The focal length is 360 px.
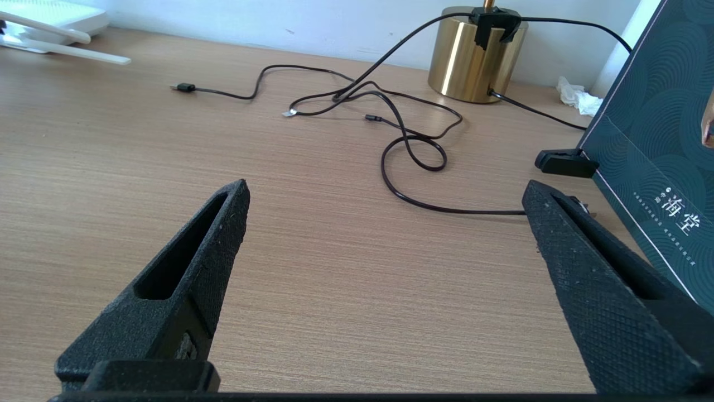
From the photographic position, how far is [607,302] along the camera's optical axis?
0.258 feet

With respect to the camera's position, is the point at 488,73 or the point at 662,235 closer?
the point at 662,235

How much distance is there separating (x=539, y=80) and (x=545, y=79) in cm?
1.0

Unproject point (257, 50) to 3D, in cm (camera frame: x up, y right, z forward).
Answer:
(24.9, -16.5, 58.3)

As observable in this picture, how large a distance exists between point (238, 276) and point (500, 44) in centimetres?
42.6

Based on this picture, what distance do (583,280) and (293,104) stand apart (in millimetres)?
413

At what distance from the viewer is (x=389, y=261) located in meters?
0.28

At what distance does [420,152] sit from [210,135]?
0.23 metres

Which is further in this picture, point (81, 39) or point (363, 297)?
point (81, 39)

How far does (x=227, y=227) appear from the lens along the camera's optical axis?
98mm

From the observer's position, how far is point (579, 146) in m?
0.43

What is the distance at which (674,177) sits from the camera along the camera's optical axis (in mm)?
293

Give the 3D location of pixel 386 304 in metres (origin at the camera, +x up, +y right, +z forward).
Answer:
(-0.069, 0.019, 0.245)

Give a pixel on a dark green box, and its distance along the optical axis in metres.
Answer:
(657, 144), 0.315 metres

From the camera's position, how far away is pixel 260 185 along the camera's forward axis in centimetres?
32.7

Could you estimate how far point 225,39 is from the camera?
0.59 m

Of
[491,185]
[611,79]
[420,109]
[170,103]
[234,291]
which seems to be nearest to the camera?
[234,291]

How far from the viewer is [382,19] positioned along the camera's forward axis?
560 millimetres
